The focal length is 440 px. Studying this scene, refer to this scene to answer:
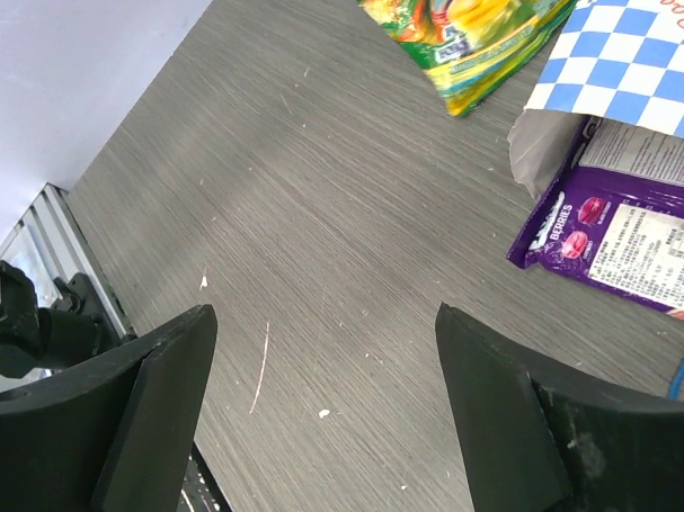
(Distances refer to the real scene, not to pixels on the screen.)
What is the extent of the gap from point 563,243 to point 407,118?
0.182 metres

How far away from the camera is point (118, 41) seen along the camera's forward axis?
60.5cm

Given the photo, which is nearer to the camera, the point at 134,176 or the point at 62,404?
the point at 62,404

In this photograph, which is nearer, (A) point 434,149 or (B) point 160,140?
(A) point 434,149

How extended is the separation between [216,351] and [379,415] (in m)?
0.173

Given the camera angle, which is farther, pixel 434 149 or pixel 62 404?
pixel 434 149

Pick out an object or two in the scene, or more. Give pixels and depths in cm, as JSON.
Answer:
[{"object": "purple pouch", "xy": [619, 224], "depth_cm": 26.4}]

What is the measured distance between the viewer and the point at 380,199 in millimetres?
381

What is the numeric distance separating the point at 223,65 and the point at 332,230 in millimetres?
295

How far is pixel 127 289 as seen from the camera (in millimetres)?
502

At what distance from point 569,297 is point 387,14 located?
245 millimetres

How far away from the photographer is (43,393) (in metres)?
0.073

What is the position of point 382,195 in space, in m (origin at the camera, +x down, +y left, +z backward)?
(-0.052, -0.035, -0.381)

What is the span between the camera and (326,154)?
42.4 cm

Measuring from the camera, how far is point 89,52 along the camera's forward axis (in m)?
0.591

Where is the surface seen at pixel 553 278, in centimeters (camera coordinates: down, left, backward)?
(1.5, -14.2, -29.9)

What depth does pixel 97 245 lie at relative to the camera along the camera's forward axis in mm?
555

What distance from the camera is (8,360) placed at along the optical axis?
0.389 meters
